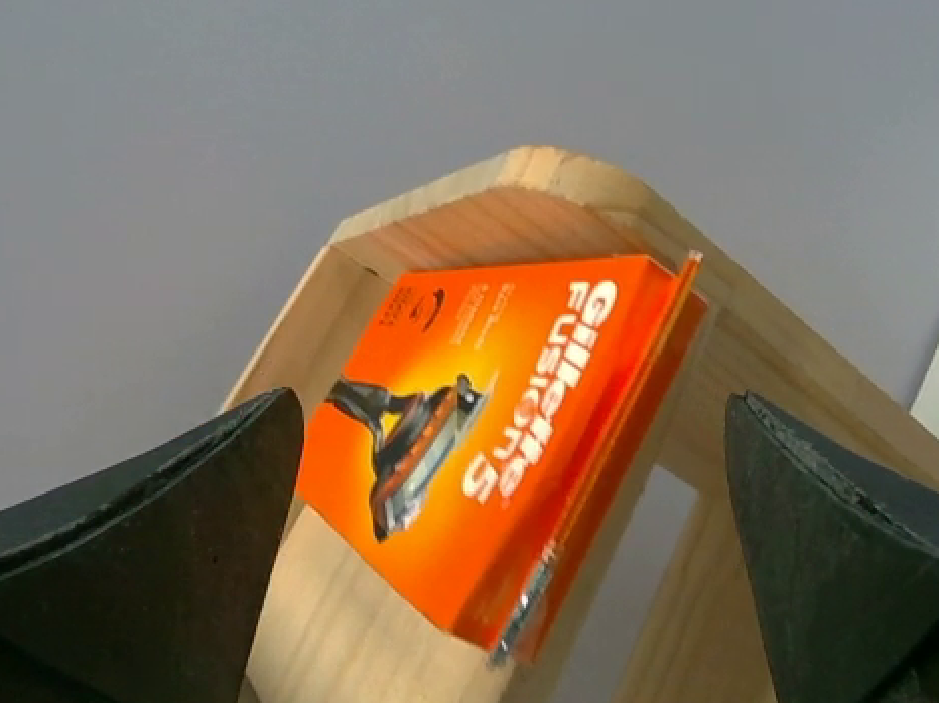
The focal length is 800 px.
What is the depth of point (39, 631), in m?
0.072
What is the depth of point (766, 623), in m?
0.125
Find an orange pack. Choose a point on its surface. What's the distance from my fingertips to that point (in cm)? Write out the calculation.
Where the fingertips would meet: pixel (514, 406), depth ≈ 14.9 cm
Orange pack: pixel (472, 442), depth ≈ 21.5 cm
Ahead = object depth - fingertip depth = 21.5 - 14.9 = 6.6 cm
Right of the fingertips ≈ -1.4 cm
Down from the fingertips ≈ 1.7 cm
Total distance = sqrt(ahead^2 + right^2 + down^2) = sqrt(6.6^2 + (-1.4)^2 + 1.7^2) = 7.0 cm
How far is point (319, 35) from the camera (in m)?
0.430
